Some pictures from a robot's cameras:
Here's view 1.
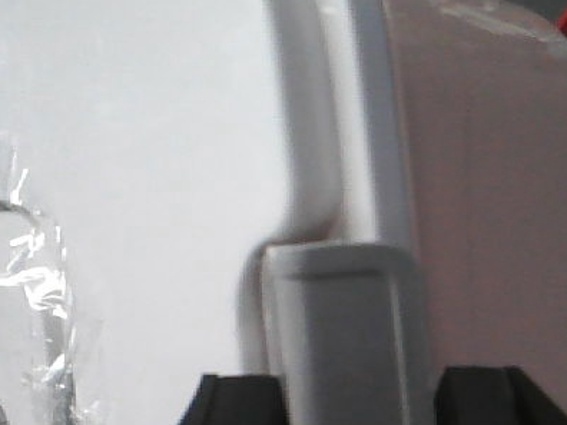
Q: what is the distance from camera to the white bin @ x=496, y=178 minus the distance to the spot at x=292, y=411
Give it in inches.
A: 3.2 in
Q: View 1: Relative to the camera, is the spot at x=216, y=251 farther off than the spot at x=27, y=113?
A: No
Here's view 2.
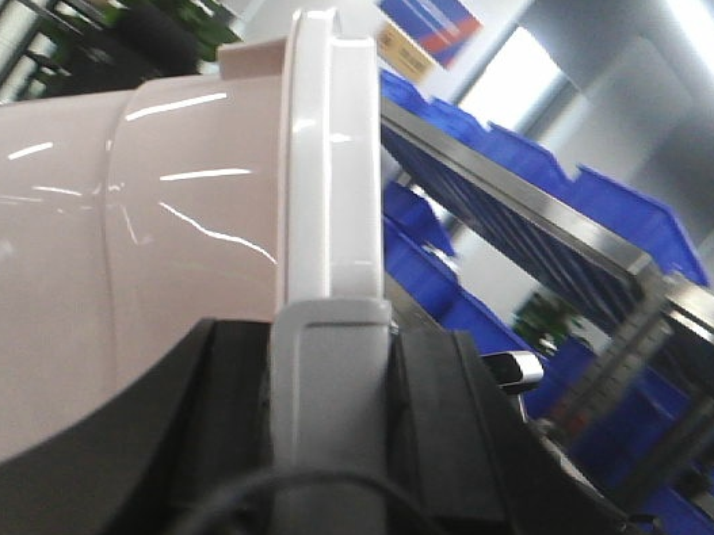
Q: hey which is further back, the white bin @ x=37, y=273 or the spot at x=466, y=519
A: The white bin @ x=37, y=273
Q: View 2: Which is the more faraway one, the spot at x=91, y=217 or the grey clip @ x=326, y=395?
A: The spot at x=91, y=217
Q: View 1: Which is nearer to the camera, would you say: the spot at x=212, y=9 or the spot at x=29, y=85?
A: The spot at x=212, y=9
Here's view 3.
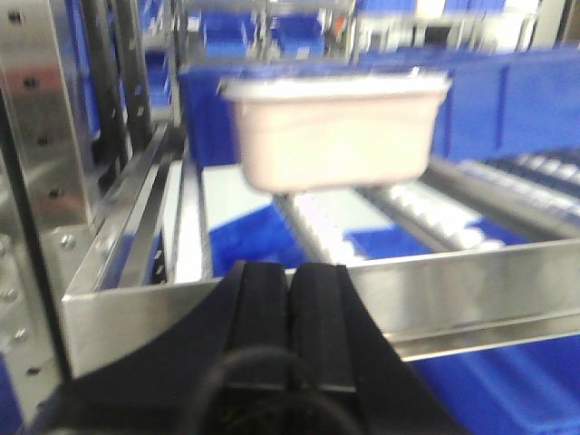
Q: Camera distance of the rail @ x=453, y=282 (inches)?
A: 15.1 in
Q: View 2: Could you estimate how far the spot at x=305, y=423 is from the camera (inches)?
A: 3.6 in
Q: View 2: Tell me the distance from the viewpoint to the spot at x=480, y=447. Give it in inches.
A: 3.3 in
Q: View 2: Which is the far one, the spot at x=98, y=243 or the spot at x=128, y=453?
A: The spot at x=98, y=243
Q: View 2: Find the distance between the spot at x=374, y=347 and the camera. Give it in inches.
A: 3.8 in
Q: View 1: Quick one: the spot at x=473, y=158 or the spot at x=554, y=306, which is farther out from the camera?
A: The spot at x=554, y=306
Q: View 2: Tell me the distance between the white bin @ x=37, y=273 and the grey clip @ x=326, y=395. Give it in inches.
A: 3.9 in
